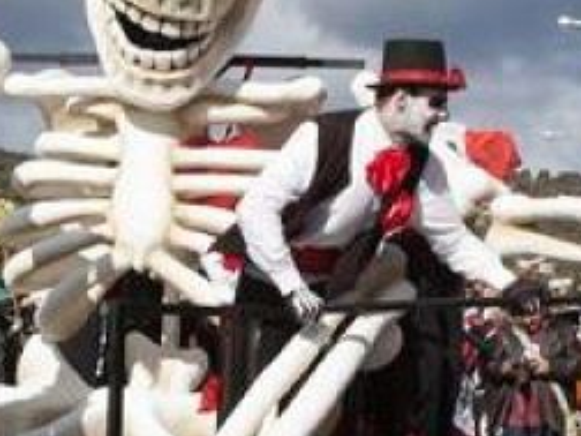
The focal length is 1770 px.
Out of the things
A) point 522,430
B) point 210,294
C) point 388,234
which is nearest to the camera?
point 388,234

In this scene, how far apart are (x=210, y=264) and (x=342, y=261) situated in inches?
63.6

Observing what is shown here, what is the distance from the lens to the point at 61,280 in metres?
9.08

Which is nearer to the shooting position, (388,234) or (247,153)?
(388,234)

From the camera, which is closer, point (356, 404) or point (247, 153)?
point (356, 404)

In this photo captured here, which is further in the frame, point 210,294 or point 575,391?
point 575,391

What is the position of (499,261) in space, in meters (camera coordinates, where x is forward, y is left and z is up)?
(6.80, -0.78, -0.16)

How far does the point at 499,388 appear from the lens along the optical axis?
11.9 meters

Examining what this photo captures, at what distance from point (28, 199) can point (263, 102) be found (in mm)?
1428

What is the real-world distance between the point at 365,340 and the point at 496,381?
5631 mm

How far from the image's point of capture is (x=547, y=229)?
26.3ft

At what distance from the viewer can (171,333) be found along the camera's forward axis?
32.0 feet

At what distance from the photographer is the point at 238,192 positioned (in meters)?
8.60

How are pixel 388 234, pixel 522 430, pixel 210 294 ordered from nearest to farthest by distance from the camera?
pixel 388 234 → pixel 210 294 → pixel 522 430

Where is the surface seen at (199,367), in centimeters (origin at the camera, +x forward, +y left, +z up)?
(951, 49, -80)

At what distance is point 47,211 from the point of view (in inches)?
345

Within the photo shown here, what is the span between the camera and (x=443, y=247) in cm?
677

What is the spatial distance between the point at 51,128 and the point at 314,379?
11.5 feet

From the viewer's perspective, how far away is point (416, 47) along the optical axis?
6468mm

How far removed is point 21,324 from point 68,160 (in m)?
5.83

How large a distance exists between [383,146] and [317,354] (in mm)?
836

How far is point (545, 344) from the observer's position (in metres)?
11.5

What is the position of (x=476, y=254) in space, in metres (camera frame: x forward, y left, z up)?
(6.71, -0.68, -0.13)
